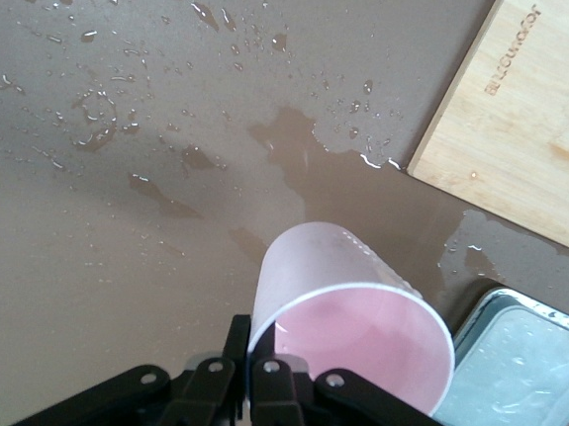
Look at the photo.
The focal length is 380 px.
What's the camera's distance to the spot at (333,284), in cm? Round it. 13 cm
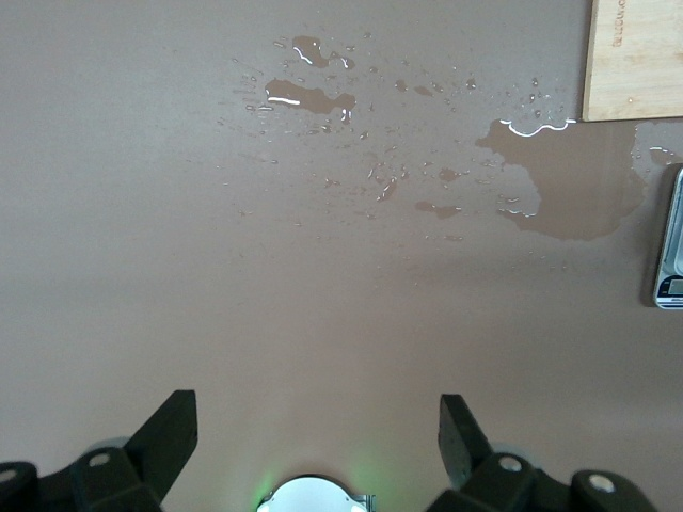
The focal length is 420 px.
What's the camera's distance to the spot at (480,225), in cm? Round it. 57 cm
